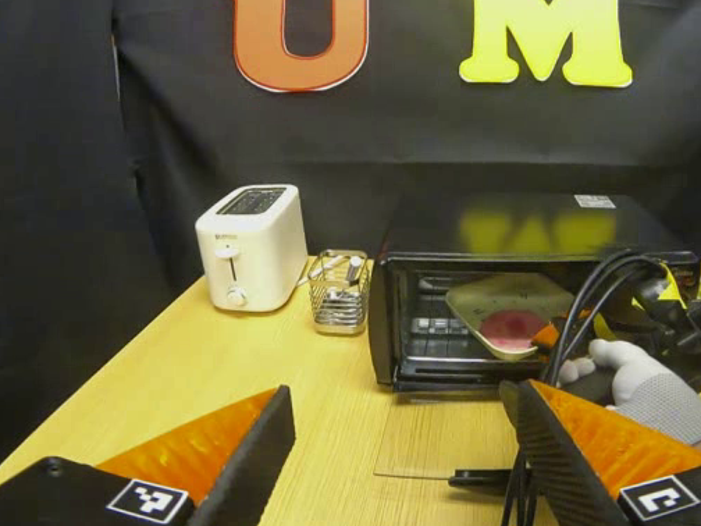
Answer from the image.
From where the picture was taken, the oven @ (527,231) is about 41.9 cm away.
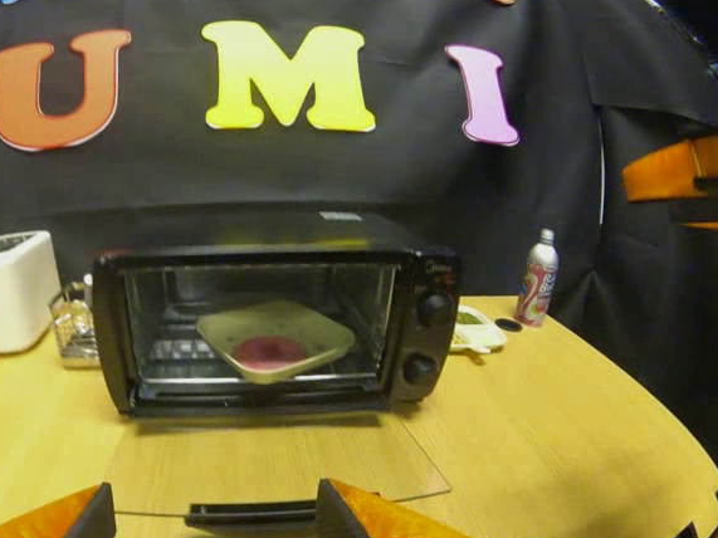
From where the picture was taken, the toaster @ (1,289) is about 34.1 cm away.
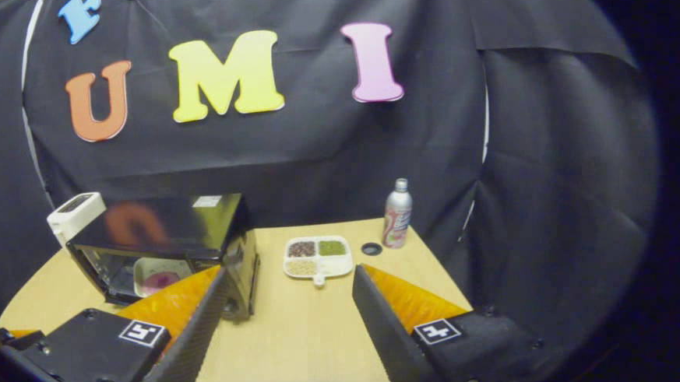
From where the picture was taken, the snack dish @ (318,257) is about 56.0 cm away.
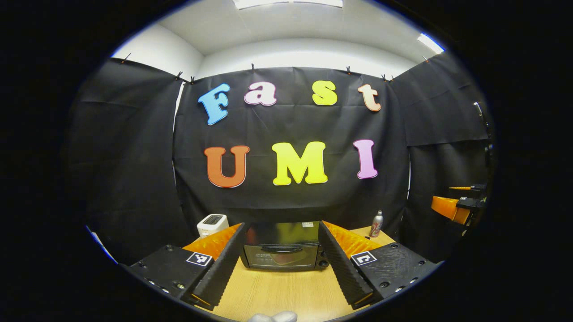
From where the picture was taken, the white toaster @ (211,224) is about 56.6 cm away.
